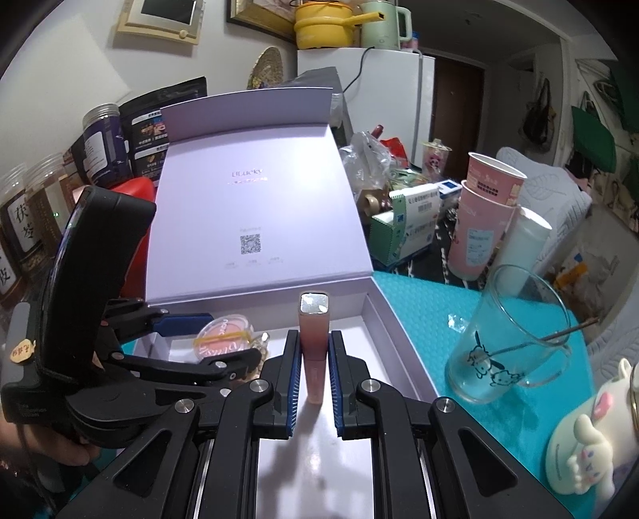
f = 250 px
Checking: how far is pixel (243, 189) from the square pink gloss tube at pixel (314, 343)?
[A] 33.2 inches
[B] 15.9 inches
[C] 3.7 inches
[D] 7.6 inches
[D] 7.6 inches
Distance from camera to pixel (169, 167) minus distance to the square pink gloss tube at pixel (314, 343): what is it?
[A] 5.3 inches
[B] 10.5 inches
[A] 5.3 inches
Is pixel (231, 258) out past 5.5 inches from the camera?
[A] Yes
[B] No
[A] Yes
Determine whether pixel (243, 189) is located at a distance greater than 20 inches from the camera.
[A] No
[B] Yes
[A] No
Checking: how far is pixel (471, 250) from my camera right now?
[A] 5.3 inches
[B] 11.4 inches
[B] 11.4 inches
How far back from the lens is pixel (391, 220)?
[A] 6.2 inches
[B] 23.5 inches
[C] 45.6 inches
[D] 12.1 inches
[D] 12.1 inches
